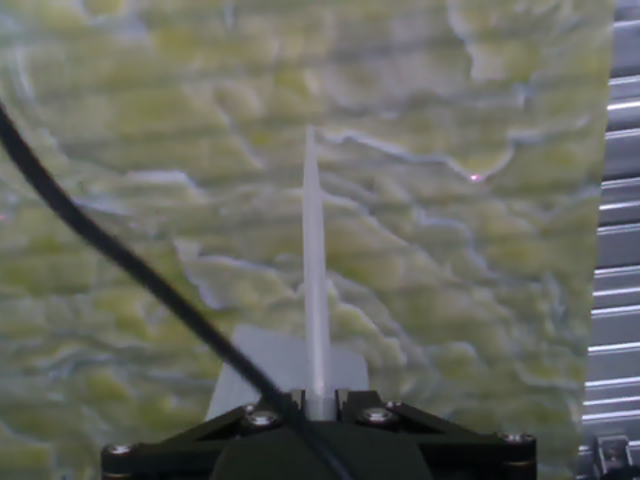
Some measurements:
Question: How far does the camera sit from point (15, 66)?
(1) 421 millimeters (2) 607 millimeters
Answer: (1)

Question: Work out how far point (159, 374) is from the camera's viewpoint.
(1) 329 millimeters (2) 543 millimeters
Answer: (2)

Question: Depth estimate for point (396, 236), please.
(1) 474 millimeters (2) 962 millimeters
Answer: (1)

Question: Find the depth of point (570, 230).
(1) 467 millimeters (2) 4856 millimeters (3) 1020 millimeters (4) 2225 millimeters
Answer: (1)

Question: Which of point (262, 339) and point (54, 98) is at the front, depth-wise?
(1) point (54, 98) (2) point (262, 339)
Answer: (1)

